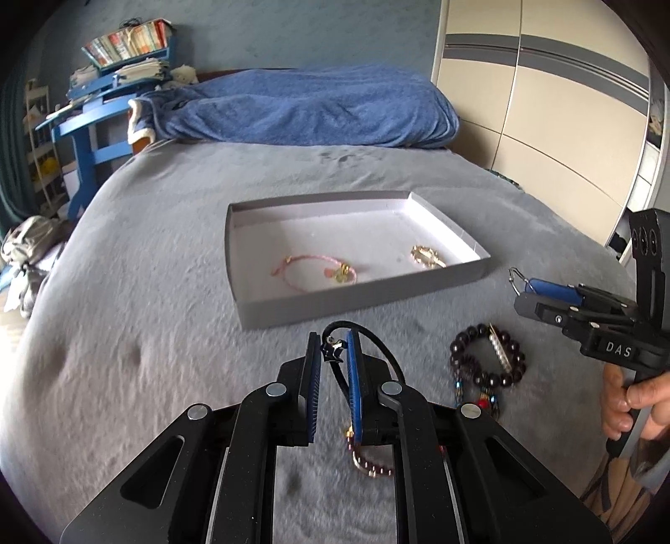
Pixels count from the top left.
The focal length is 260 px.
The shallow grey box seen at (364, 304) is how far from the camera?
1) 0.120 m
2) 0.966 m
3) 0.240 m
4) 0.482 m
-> 3
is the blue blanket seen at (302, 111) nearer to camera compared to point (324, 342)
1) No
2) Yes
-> 1
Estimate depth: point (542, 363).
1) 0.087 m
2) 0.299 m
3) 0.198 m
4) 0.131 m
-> 3
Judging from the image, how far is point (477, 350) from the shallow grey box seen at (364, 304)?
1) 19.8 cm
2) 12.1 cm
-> 2
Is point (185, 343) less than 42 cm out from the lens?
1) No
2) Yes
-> 2
